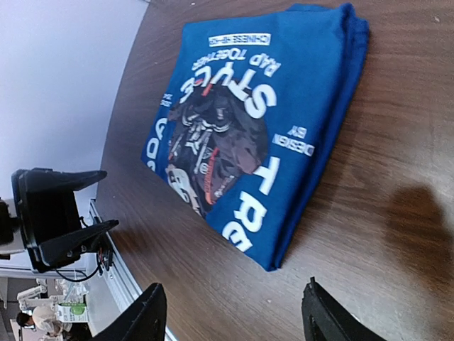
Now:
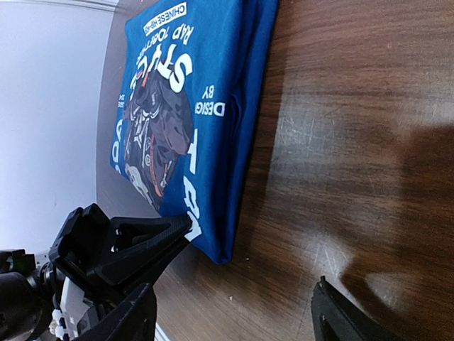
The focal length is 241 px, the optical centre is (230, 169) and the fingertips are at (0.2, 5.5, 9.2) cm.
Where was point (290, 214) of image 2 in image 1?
[345, 239]
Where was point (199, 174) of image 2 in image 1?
[275, 196]
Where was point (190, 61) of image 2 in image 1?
[274, 95]
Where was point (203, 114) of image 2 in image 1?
[289, 148]
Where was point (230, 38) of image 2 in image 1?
[329, 95]
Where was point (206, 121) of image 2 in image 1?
[293, 156]
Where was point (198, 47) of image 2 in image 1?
[285, 86]
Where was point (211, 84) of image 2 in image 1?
[302, 127]
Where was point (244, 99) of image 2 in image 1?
[323, 144]
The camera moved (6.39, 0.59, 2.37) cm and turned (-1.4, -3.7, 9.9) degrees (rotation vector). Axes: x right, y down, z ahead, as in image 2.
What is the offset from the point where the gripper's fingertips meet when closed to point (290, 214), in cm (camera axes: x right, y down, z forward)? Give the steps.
In image 1: (345, 239)
Lens distortion: too large to triangulate
Depth ~ 12.1 cm
Right of the camera ~ 3.1 cm
Down from the camera ~ 2.4 cm
Offset = (right, down, depth) - fingertips = (3.1, 2.4, 12.1) - (0.2, 5.5, 9.2) = (2.9, -3.1, 2.9) cm
Is that point where the fingertips would close? no
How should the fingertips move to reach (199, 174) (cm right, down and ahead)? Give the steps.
In image 1: (275, 196)
Lens distortion: small
Without the rotation = (275, 196) rotated by (1.4, 3.7, -9.9) degrees = (295, 181)
Parallax in x = 295 - 199 = 96 px
Pixels from centre = 295 - 230 = 65 px
Depth = (focal length * move right - pixels from centre * move ahead) / parallax = (241 * 6.39 - 65 * 2.37) / 96 = (1539.99 - 154.05) / 96 = 1385.94 / 96 = 14.4 cm
Right of the camera = (x - centre x) * depth / focal length = (199 - 230) * 14.4 / 241 = -1.9 cm
Down from the camera = (y - centre y) * depth / focal length = (174 - 169) * 14.4 / 241 = 0.3 cm
Offset = (right, down, depth) - fingertips = (-1.9, 0.3, 14.4) - (0.2, 5.5, 9.2) = (-2.1, -5.2, 5.2) cm
Is that point where the fingertips would close? no
